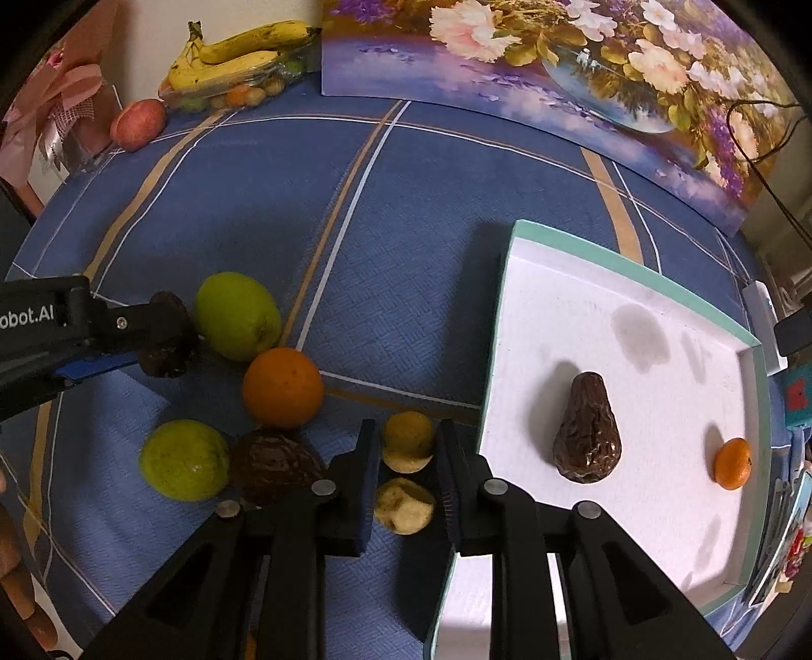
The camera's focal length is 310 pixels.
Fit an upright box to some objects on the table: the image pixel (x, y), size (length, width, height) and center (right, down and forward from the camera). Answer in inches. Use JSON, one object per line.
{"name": "green fruit", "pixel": [182, 460], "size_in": [1.9, 1.4, 1.3], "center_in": [-3.9, 2.3, 4.2]}
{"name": "orange fruit", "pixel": [282, 389], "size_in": [1.3, 1.3, 1.1], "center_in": [-2.0, 1.1, 5.0]}

